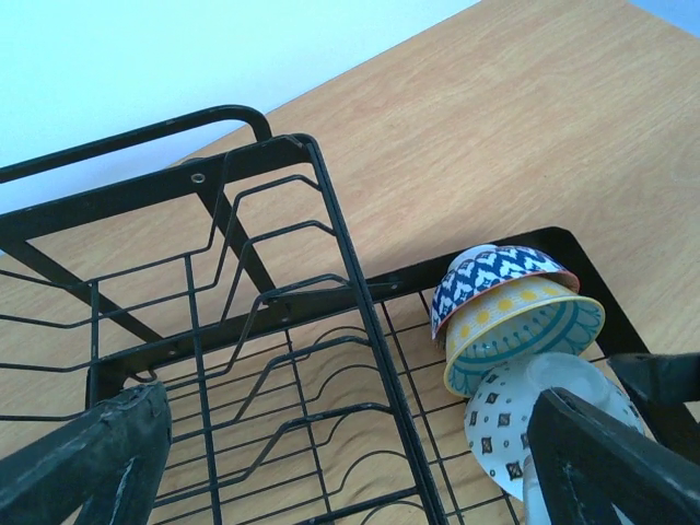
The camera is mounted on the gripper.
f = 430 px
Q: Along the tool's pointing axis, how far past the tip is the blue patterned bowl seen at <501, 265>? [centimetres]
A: 19.3 cm
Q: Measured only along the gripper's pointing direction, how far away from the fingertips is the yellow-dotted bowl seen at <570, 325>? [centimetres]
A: 20.7 cm
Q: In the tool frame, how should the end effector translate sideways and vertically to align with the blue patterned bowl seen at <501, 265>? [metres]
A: Right: 0.103 m, down: 0.060 m
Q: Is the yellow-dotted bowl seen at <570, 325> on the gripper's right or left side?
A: Right
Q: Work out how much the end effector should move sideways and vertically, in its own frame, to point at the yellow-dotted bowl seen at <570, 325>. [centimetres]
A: Right: 17.0 cm, down: 11.9 cm
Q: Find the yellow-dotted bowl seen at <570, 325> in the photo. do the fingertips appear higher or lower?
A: Lower
